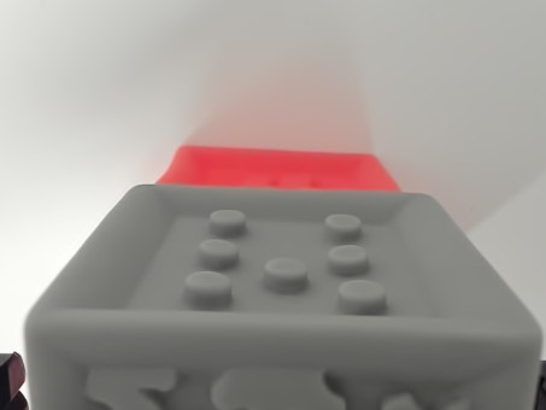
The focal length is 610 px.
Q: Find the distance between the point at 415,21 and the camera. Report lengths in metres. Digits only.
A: 0.155
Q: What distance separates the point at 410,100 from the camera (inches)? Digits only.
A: 6.4
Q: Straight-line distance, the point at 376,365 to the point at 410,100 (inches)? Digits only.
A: 4.3
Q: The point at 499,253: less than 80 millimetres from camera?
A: no
